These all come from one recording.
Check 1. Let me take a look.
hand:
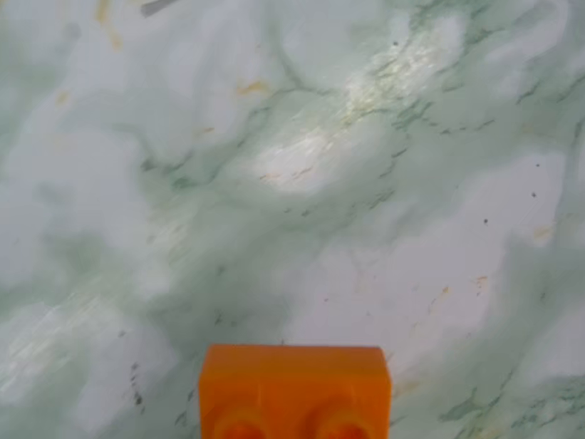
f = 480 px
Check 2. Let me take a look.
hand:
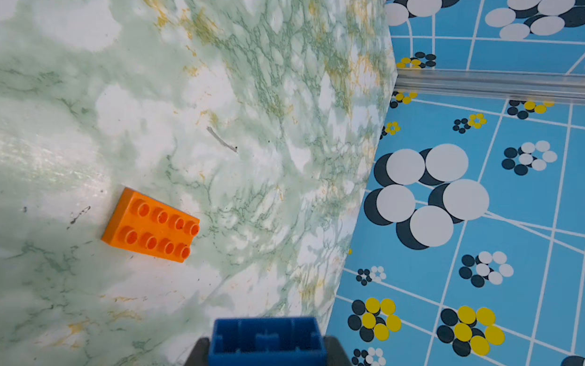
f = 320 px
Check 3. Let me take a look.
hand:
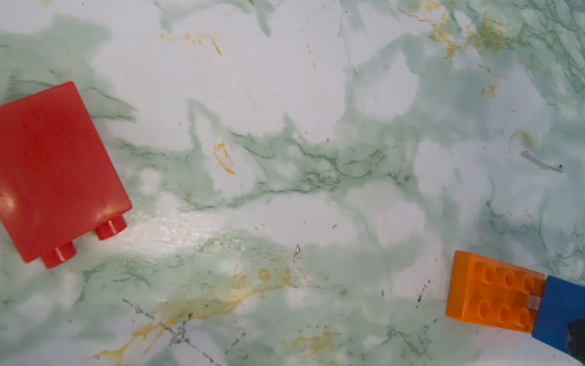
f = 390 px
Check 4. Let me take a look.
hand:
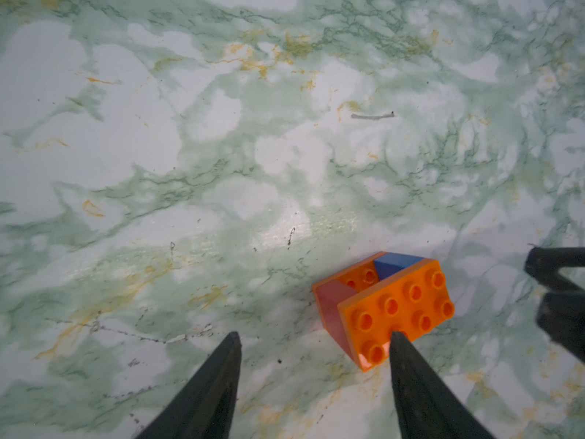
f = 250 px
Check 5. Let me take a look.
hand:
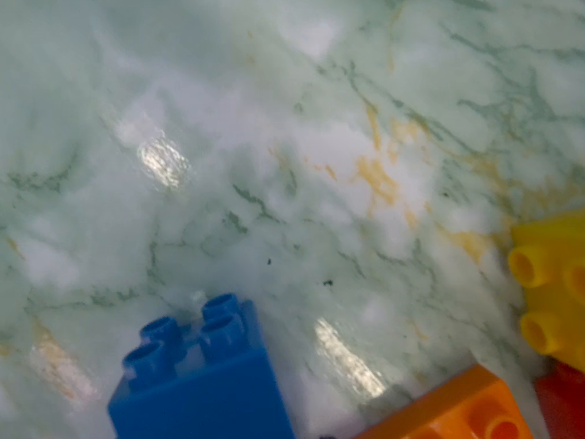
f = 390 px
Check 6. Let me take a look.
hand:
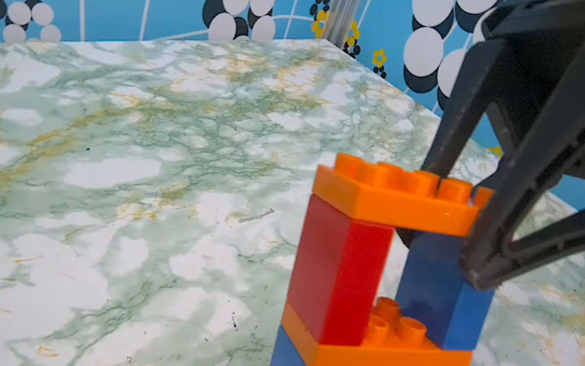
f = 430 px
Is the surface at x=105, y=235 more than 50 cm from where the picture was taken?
no
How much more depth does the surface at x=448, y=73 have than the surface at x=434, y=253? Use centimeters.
Around 67.3 cm, I think.
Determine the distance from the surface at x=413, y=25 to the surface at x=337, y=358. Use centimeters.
Straight line: 83.0 cm.
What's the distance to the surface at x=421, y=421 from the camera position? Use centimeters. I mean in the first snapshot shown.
It's 15.8 cm away.
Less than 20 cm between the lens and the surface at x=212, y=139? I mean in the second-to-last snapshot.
yes
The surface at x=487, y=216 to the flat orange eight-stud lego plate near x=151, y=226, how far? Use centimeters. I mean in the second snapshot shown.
I'd say 66.3 cm.
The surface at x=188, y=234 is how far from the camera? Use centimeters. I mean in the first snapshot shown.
I'd estimate 14.0 cm.
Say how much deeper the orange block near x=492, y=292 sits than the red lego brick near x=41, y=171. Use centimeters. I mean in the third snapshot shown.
The orange block near x=492, y=292 is 10.7 cm farther back.
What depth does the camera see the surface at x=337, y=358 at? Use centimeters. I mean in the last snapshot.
It's about 13.4 cm away.
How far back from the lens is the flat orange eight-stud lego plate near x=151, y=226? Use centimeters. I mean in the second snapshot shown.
That's 19.4 cm.
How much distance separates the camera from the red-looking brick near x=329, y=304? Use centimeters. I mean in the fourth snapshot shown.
15.1 cm, roughly.
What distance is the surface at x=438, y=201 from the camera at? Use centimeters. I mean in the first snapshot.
Looks like 15.1 cm.
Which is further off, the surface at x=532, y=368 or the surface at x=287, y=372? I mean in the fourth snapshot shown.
The surface at x=532, y=368 is further away.
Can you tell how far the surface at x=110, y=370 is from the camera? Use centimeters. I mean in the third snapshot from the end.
Roughly 15.1 cm.
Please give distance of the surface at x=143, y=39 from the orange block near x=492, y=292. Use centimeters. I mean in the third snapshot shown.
I get 19.6 cm.
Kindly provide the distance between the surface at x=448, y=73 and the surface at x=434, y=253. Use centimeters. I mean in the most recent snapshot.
Around 74.2 cm.
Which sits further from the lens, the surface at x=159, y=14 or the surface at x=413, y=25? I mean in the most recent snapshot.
The surface at x=413, y=25, by depth.
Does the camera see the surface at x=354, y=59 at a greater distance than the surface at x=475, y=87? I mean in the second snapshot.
no
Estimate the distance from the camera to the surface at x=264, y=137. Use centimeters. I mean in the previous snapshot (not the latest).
Its depth is about 10.0 cm.
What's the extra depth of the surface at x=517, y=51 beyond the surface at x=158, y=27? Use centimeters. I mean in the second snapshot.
Around 46.8 cm deeper.
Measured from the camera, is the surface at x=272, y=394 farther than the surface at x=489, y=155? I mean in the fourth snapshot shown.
no
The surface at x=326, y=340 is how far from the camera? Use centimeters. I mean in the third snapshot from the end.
The surface at x=326, y=340 sits about 18.1 cm away.
